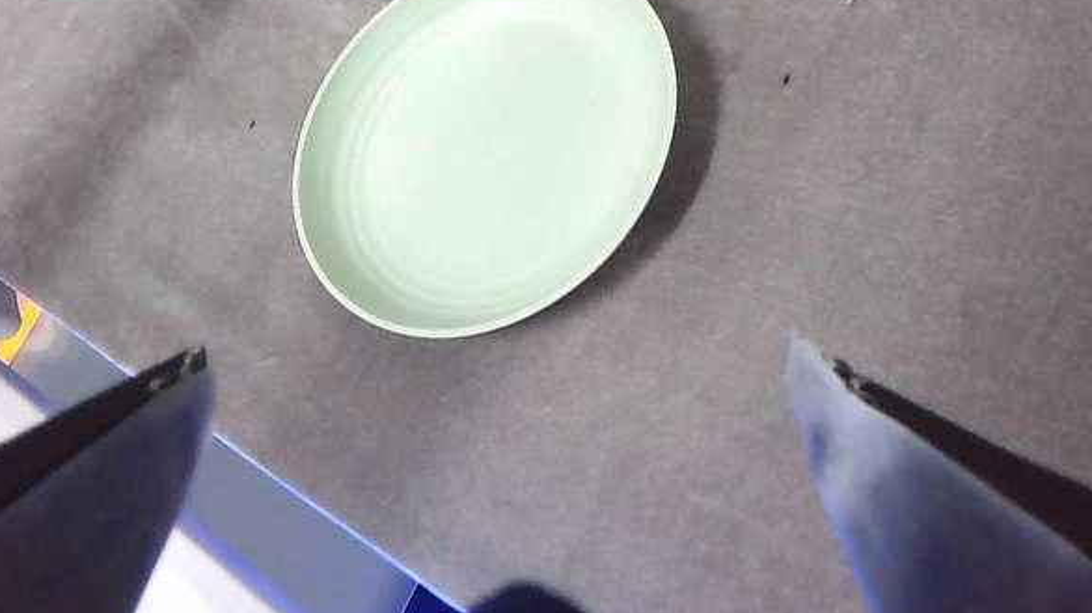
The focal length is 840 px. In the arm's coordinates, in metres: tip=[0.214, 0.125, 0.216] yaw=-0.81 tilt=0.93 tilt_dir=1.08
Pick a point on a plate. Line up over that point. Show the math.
Plate: at (487, 136)
Where the gripper would land: (727, 538)
Offset right in the image ≈ -0.092 m
Offset up in the image ≈ 0.186 m
Image right, in the arm's axes = (cos(yaw), sin(yaw)) = (cos(-0.81), sin(-0.81)) = (0.689, -0.724)
Image up, in the arm's axes = (-sin(yaw), cos(yaw)) = (0.724, 0.689)
Move = offset right × image right + offset up × image up = -0.092 × (0.689, -0.724) + 0.186 × (0.724, 0.689) = (0.071, 0.195) m
Target = tip + move = (0.214, 0.125) + (0.071, 0.195) = (0.285, 0.320) m
Length of the move = √(0.071² + 0.195²) = 0.208 m
Lined up before the move (within 0.02 m)? 0.208 ≥ 0.02, so no
